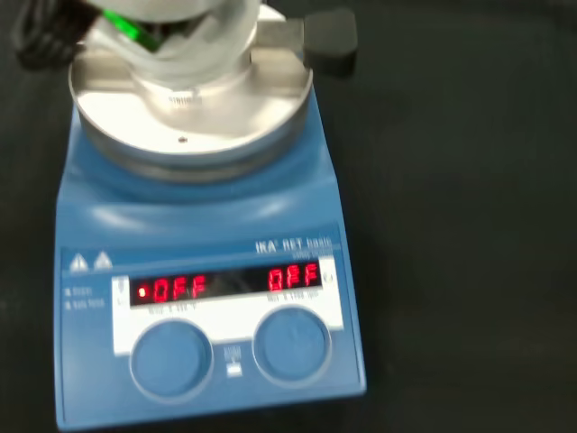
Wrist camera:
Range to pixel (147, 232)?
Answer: 306 mm
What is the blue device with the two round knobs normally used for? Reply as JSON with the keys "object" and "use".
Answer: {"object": "hotplate stirrer", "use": "heating and stirring liquids in a lab"}
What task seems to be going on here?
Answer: Someone or something seems to be working at a lab hotplate stirrer, perhaps placing or picking up an item on its plate, though the exact step isn't clear.
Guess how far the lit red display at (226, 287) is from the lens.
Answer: 298 mm
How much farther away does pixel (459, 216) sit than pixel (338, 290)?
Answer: 84 mm
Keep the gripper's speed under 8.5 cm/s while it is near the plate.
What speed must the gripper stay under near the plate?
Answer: It must stay under 8.5 cm/s near the plate.
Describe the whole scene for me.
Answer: A blue piece of lab equipment with a round metal plate on top sits on a dark surface. Its front panel has two round blue knobs and glowing red characters, and a pale, partly transparent object is above the plate. The picture is a little blurry, and the right side is mostly empty and dark.
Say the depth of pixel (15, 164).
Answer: 392 mm
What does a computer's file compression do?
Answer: It makes files take up less storage space by encoding their data more efficiently.
